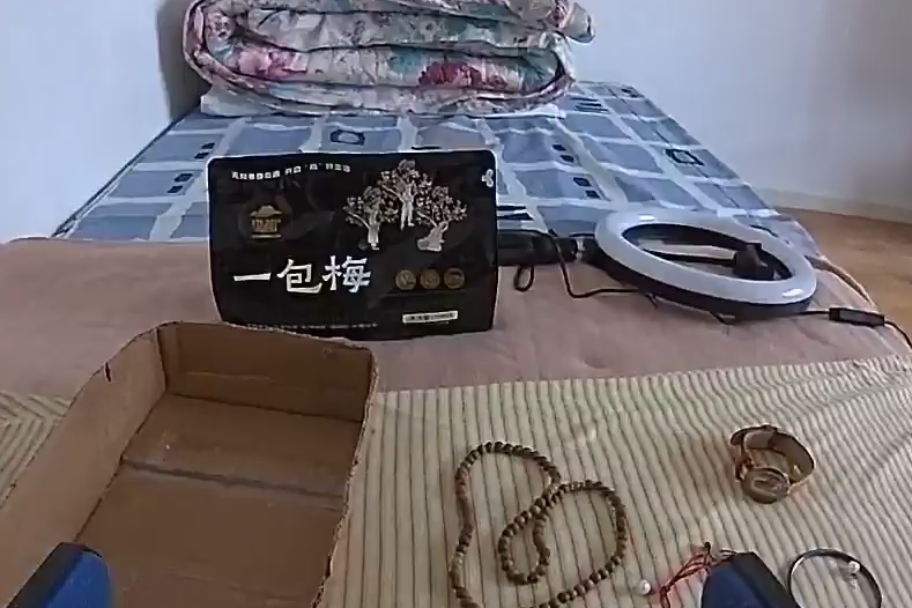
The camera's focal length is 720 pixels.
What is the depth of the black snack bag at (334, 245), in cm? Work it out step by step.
Physical size ~ 23.3 cm
Edge pixels: (210, 247), (495, 243)
Size in the image = sqrt((495 - 210)**2 + (247 - 243)**2) = 285 px
Depth = focal length * physical size / size in the image = 720 * 23.3 / 285 = 58.9 cm
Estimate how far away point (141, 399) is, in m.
0.47
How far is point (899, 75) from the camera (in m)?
1.61
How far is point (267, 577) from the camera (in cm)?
37.5
